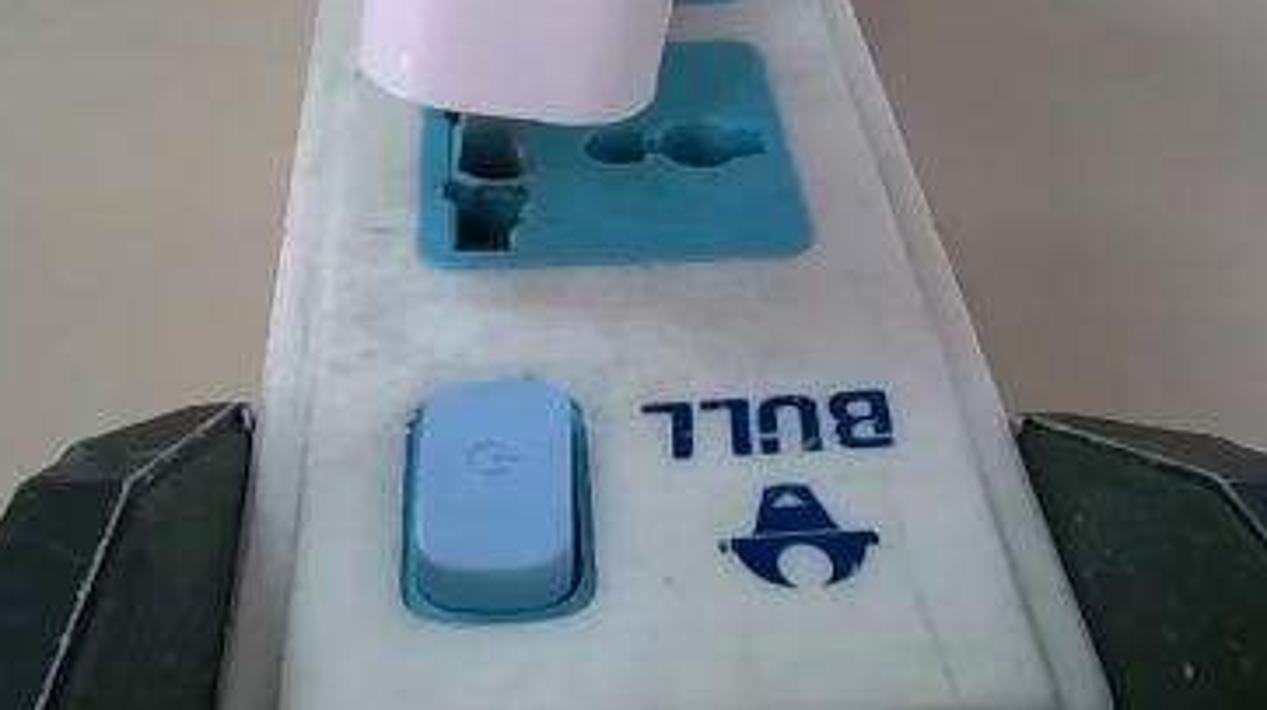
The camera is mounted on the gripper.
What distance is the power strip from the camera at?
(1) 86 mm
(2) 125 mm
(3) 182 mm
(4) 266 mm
1
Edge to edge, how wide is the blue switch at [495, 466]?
11 mm
